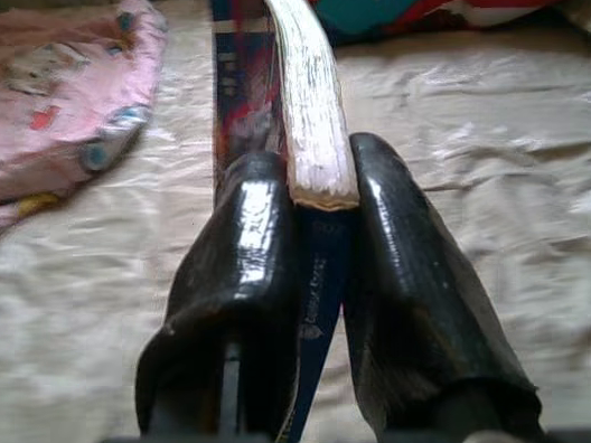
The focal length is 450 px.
Let me know the depth of the point at (52, 181). 0.647 metres, roughly.
Are the camera and the point at (84, 213) separated by more than 0.4 metres? Yes.
How far is the point at (190, 150) away from the point at (84, 213)? Just about 0.199 metres.
How far is the point at (372, 192) from me, looking through this camera? Somewhere near 0.069 metres.
